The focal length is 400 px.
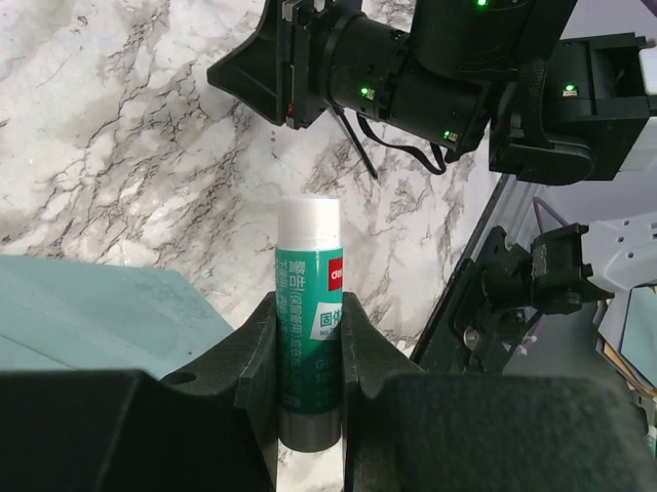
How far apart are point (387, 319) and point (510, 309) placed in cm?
19.0

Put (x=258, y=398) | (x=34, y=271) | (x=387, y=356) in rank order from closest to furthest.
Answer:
(x=258, y=398), (x=387, y=356), (x=34, y=271)

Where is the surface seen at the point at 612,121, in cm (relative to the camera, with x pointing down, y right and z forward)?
(-7.0, 15.0, 21.3)

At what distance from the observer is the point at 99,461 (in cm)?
2.9

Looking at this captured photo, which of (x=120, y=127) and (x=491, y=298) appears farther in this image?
(x=491, y=298)

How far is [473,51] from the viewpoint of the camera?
199 mm

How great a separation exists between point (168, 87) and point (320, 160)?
0.510 ft

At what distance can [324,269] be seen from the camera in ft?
0.355

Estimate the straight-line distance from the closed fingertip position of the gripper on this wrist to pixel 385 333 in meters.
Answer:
0.284

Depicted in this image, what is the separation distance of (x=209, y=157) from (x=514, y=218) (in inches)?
19.05

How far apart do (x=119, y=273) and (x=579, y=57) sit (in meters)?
0.322

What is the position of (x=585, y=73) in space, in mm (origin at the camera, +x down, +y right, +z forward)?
(-101, 144, 226)

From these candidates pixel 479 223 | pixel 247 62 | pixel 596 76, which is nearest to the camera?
pixel 596 76

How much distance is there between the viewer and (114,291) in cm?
27.5

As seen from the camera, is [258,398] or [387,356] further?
[387,356]

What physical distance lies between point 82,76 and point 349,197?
254mm

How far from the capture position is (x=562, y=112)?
221 millimetres

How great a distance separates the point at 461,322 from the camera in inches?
19.04

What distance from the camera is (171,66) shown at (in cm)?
33.7

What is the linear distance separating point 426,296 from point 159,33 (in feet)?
1.224

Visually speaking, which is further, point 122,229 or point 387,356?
point 122,229

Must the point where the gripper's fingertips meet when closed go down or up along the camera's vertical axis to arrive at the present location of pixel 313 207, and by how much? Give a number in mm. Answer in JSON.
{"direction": "up", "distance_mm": 30}

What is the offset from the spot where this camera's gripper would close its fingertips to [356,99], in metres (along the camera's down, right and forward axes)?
(-0.117, 0.023, 0.111)

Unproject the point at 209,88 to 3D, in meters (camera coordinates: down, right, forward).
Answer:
(-0.144, -0.108, 0.354)

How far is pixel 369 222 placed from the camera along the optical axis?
438 millimetres

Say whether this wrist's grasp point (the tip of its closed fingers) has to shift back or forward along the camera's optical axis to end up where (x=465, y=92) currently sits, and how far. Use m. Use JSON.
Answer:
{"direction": "forward", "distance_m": 0.081}

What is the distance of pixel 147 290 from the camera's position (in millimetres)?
287
